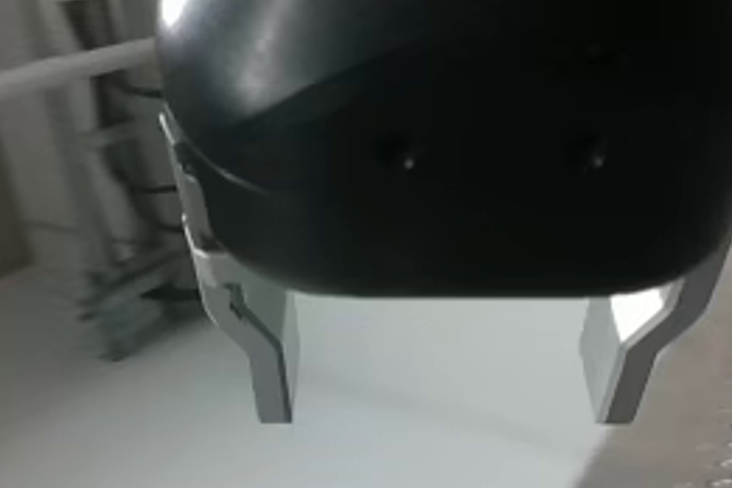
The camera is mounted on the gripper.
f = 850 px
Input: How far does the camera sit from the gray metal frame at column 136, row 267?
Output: 2015 mm.
